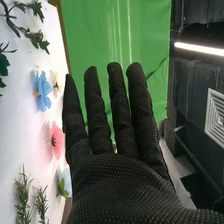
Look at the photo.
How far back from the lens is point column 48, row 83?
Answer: 29.0 cm.
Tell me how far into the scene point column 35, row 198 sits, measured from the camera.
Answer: 21.7 cm.
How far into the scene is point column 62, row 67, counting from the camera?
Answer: 43.1 cm.
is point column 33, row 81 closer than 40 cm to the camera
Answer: Yes.
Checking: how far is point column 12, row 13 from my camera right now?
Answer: 21.1 cm.
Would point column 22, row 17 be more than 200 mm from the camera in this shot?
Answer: Yes.
